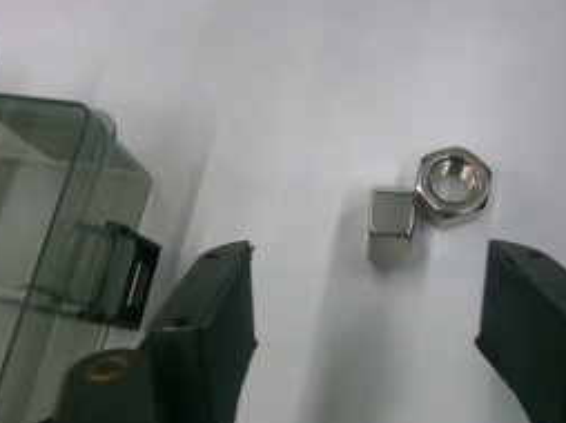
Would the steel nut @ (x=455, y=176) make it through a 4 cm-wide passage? yes
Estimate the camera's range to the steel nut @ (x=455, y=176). 14.9 cm
